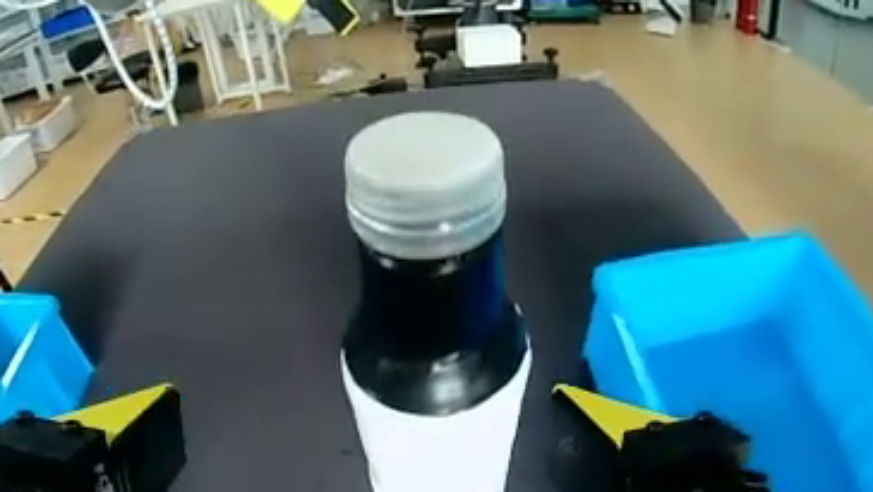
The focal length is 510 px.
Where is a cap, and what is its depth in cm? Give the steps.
Location: (423, 171)
Opposite edges: (346, 186), (504, 186)
Span in pixels = 504 - 346 = 158 px
Physical span ~ 3.7 cm
Depth = focal length * physical span / span in pixels = 510 * 3.7 / 158 = 11.9 cm
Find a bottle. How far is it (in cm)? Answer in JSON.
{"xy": [440, 354], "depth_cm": 13.5}
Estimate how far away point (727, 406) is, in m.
0.238
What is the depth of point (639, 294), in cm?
26.2
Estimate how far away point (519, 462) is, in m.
0.244
